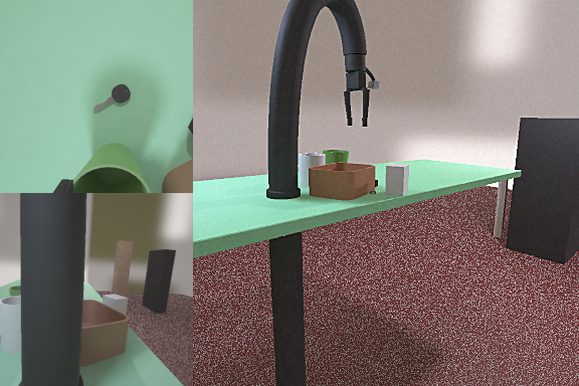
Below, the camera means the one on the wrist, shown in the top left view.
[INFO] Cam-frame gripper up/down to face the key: up
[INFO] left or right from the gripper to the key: left
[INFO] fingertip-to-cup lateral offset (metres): 0.034 to the left
